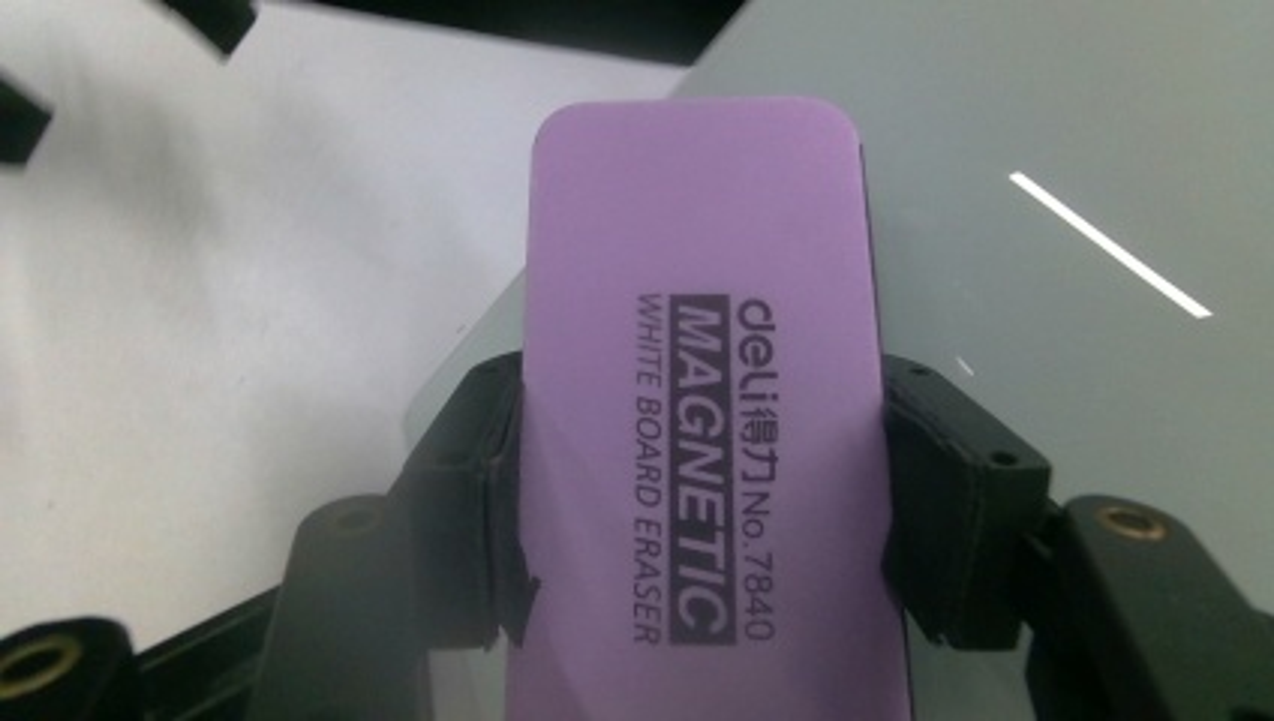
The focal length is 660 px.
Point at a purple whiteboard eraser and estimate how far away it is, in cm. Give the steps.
Pixel: (704, 473)
Edges: (524, 410), (881, 410)
Size in pixels = 881 − 524 = 357 px
Actual size ≈ 4.4 cm
Distance from the camera = focal length × actual size / size in pixels = 660 × 4.4 / 357 = 8.1 cm
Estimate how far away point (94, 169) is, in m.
0.23
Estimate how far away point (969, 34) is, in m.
0.13
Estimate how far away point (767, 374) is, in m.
0.08
